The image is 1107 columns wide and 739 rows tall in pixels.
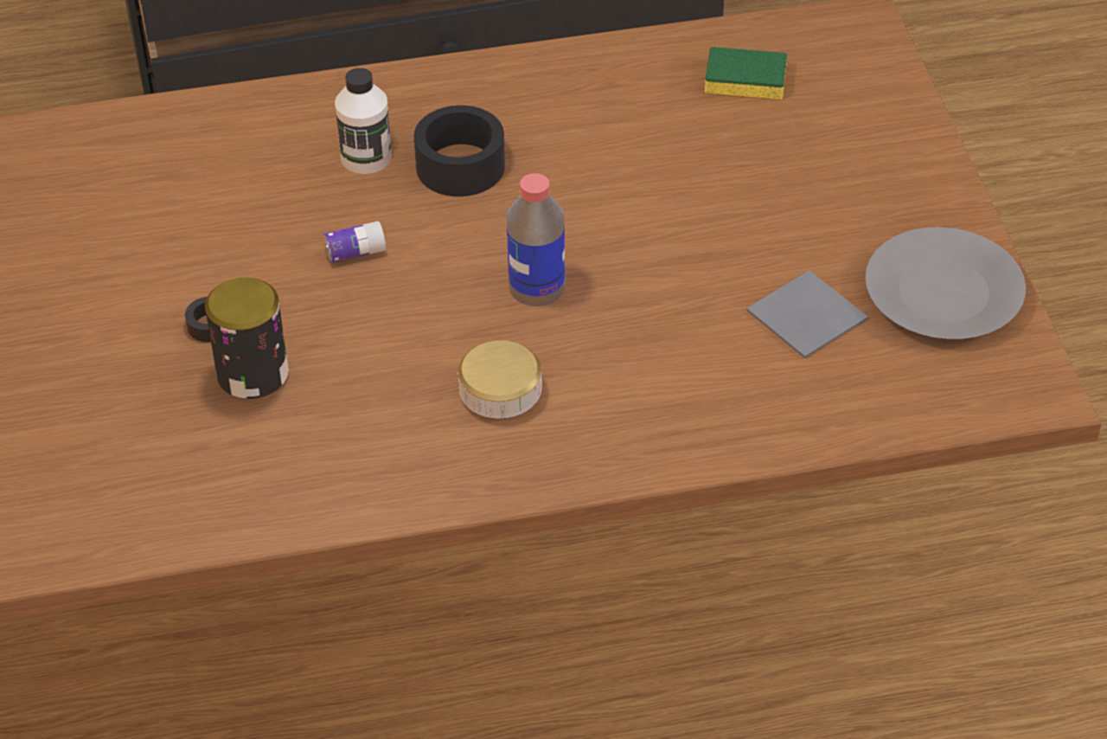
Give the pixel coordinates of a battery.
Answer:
[355,241]

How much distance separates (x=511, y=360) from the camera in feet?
7.701

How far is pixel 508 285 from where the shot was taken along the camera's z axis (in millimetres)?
2465

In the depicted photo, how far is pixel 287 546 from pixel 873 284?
689 millimetres

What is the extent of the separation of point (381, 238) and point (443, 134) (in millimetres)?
187

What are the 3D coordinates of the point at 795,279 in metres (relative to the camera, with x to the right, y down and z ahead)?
(0.260, -0.097, 2.468)

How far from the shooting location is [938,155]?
2609 millimetres

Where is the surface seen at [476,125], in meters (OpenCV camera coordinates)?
(-0.088, -0.277, 2.603)

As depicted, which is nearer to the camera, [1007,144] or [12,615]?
[12,615]

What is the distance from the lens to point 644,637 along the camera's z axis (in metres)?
2.917

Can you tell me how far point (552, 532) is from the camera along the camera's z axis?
9.961ft

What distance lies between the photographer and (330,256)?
8.137ft

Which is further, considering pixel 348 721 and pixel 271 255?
pixel 348 721

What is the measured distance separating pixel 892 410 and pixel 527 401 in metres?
0.373

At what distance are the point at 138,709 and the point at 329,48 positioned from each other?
0.985 m

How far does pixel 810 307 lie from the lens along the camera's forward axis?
2.439 m

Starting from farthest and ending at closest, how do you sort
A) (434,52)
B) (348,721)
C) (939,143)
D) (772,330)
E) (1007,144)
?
(1007,144) > (434,52) > (348,721) > (939,143) > (772,330)

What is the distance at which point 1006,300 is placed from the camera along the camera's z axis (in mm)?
2431
